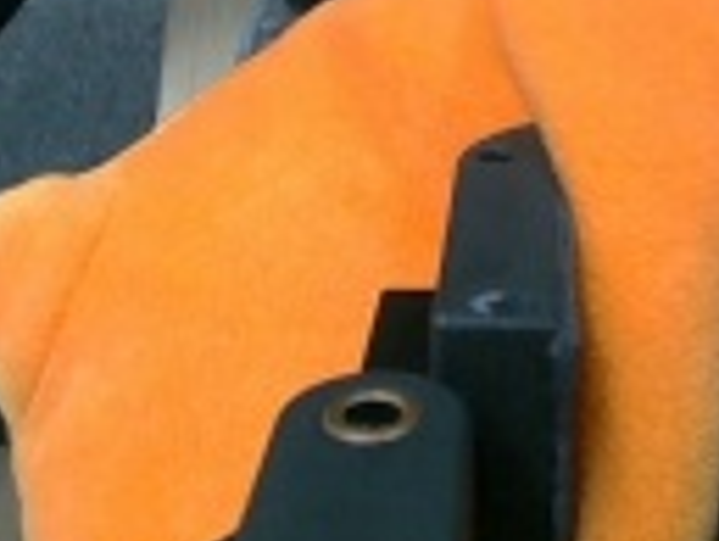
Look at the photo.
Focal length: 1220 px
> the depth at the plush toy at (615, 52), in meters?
about 0.109 m
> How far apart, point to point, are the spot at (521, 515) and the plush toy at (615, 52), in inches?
about 2.0 in
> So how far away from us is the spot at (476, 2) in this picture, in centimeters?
about 13.2 cm
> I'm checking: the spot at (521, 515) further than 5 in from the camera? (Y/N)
N
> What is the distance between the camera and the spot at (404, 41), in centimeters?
about 13.7 cm
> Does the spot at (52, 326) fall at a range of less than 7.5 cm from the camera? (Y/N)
N
